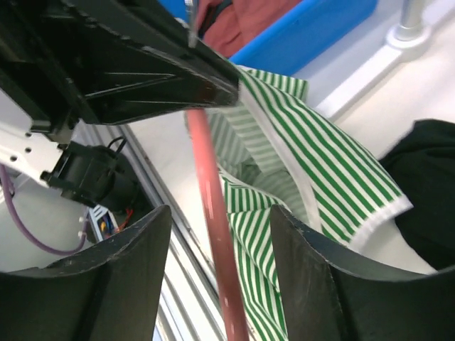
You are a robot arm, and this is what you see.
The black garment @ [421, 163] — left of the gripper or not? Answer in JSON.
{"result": false}

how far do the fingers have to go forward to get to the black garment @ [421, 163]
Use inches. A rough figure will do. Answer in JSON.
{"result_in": 5}

